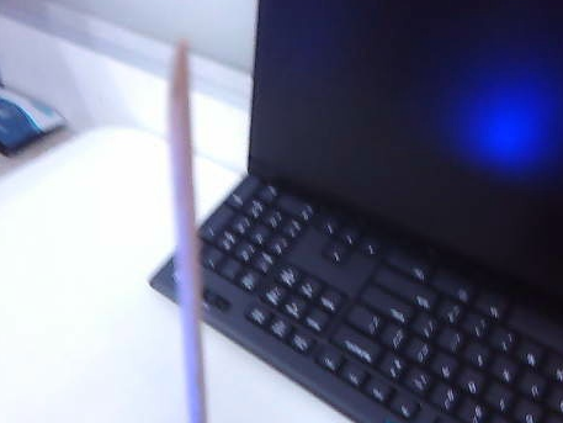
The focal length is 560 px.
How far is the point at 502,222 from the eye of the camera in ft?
1.220

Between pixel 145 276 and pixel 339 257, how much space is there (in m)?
0.164

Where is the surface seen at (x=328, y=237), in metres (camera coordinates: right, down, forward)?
(0.039, 0.022, 0.467)

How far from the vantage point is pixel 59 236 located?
19.81 inches

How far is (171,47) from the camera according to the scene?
0.590 meters

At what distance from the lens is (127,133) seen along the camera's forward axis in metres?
0.642

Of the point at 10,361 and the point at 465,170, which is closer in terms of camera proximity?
the point at 465,170

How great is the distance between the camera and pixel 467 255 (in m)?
0.403

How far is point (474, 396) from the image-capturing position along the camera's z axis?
14.71 inches

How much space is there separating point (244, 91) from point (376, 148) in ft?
0.663

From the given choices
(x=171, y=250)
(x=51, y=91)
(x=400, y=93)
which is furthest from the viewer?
(x=51, y=91)

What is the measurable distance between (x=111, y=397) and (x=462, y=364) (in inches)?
9.59

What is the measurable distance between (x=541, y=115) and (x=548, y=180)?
4.2 centimetres

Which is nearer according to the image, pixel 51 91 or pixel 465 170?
pixel 465 170

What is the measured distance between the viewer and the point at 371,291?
1.412 feet

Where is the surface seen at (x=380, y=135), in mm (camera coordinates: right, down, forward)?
(68, -53, 389)

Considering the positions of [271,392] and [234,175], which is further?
[234,175]

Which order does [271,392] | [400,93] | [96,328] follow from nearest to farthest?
1. [400,93]
2. [271,392]
3. [96,328]

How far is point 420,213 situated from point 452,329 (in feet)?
0.284

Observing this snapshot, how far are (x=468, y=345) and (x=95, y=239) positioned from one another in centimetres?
32.6

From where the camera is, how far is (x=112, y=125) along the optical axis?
0.687m

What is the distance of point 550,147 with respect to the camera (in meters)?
0.327

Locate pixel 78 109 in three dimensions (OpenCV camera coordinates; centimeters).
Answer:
(-25.5, -12.8, 70.8)
